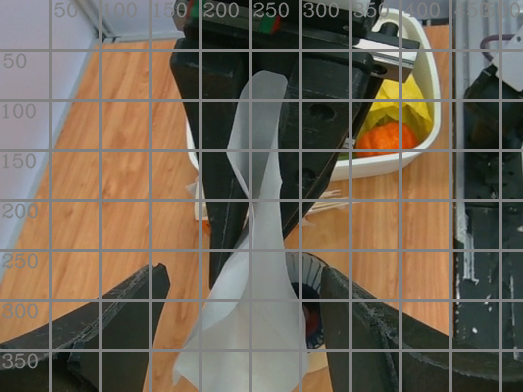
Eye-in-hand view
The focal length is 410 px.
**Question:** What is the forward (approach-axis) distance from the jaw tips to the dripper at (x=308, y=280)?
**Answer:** Close to 5.3 inches.

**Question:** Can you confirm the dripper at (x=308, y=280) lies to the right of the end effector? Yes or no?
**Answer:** Yes

